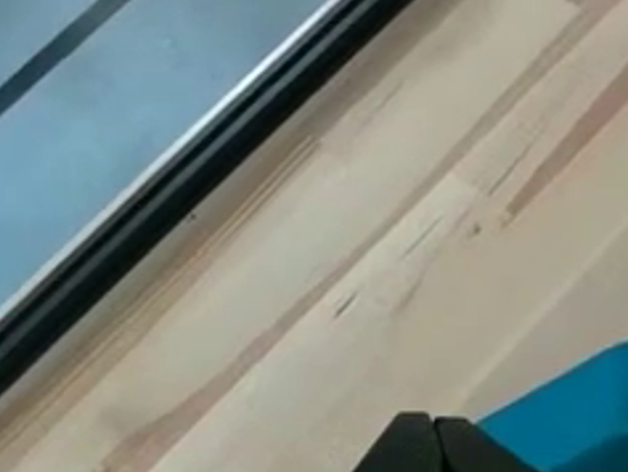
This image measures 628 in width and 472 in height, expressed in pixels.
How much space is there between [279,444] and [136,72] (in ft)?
5.33

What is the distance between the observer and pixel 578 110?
1.412 feet

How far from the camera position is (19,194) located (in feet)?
6.01

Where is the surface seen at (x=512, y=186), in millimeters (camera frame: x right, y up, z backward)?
(98, 23, -420)

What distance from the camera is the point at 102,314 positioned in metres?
0.46

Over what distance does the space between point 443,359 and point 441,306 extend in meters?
0.03

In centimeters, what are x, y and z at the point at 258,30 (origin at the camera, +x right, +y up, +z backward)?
(-11.3, 42.7, -186.2)

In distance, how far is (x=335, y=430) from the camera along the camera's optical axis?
0.38 metres

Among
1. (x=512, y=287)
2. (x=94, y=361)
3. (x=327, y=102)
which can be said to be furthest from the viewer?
(x=327, y=102)

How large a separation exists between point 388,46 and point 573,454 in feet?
0.83

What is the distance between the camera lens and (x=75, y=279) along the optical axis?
45.7cm

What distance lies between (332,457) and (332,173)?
0.15m

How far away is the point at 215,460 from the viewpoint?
39.6 cm

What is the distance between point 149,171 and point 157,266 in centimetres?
5.5

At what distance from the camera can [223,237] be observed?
461 millimetres

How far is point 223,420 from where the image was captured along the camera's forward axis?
1.330 feet

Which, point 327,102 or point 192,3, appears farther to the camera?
point 192,3

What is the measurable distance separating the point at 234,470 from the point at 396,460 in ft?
1.04

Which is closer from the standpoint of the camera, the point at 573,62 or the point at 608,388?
the point at 608,388

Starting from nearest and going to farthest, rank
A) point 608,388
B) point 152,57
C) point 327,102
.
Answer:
point 608,388 → point 327,102 → point 152,57

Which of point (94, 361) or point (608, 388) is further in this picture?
point (94, 361)

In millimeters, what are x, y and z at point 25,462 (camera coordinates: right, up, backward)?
(-143, -113, -428)

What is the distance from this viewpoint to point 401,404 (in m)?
0.38
